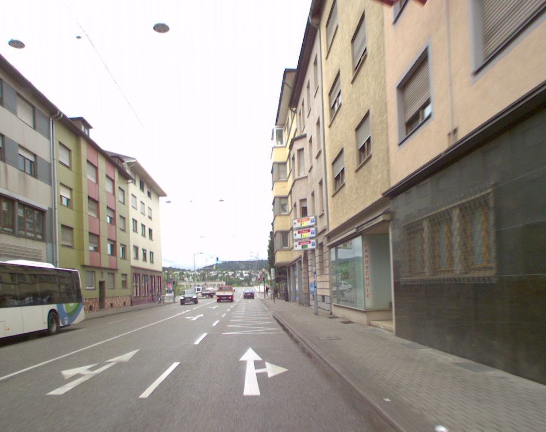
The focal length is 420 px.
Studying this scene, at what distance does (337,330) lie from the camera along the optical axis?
45.9 ft

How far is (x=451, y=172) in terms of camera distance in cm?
849

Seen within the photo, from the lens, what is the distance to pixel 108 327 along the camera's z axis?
61.4 ft

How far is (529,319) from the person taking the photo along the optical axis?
19.9 feet

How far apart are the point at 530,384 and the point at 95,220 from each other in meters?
34.5

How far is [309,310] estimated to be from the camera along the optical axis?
84.2 feet

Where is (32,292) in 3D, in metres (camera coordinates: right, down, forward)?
(-10.97, 3.40, 18.27)

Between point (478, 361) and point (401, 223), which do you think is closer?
point (478, 361)

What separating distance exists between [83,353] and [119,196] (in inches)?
1333

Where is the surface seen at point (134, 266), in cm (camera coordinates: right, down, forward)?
(-1576, 561, 4663)

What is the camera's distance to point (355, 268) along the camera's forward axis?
15.7 metres

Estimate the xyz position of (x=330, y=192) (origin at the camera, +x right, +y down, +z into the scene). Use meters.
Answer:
(2.60, -0.98, 20.55)

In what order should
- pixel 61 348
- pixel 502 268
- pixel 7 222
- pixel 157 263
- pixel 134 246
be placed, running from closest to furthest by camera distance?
pixel 502 268, pixel 61 348, pixel 7 222, pixel 134 246, pixel 157 263

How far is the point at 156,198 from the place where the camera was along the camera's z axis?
6142 centimetres

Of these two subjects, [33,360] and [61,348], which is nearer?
[33,360]

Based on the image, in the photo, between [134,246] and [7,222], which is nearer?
[7,222]

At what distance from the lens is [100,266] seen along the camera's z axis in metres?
35.9

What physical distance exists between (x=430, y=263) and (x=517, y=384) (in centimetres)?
354

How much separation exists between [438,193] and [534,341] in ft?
12.3

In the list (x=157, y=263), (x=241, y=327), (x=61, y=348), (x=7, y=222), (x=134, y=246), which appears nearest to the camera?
(x=61, y=348)

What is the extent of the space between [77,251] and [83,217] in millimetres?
2763

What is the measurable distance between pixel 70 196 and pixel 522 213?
31.3m

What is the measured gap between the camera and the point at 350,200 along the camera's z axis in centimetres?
1650
